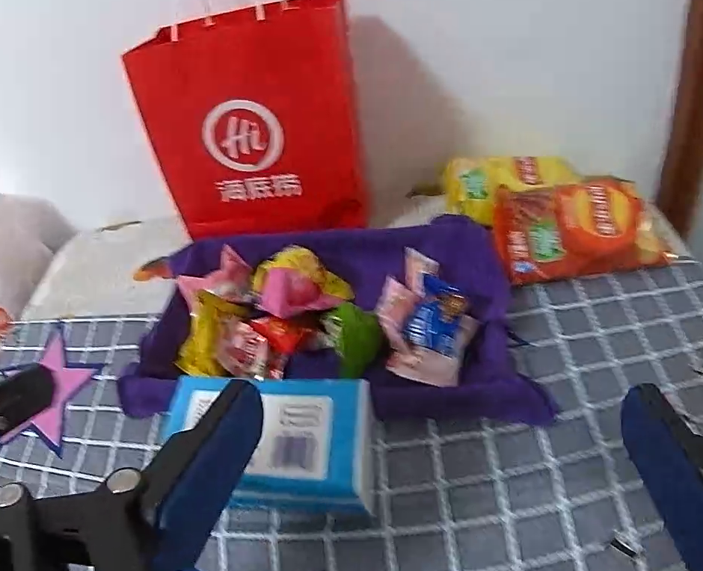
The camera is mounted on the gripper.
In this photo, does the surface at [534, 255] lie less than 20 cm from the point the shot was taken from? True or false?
false
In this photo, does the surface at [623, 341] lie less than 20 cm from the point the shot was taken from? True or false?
false
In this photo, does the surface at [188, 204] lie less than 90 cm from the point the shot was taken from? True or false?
true
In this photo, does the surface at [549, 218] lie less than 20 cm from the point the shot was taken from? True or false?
false
